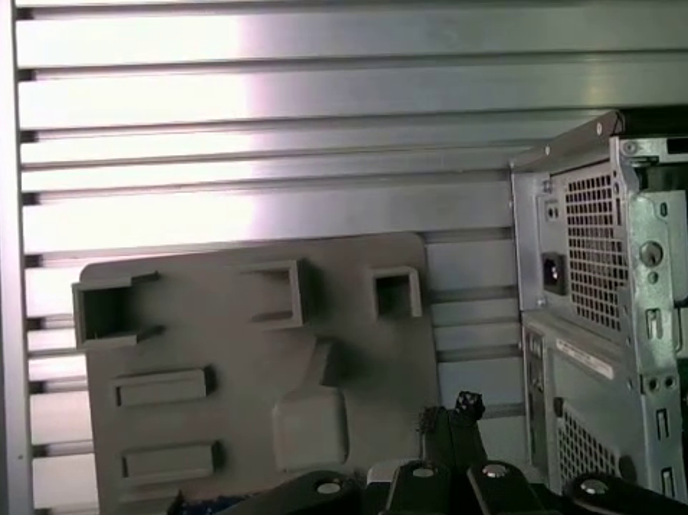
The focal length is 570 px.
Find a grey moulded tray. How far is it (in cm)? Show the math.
Pixel: (251, 367)
Edges: (91, 405), (435, 366)
Apparent size = sqrt((435 - 91)^2 + (405 - 366)^2) = 346 px
True size: about 21.7 cm
Depth = focal length * true size / apparent size = 570 * 21.7 / 346 = 35.7 cm
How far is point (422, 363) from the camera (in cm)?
37.1
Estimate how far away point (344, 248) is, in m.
0.369
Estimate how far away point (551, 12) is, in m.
0.393
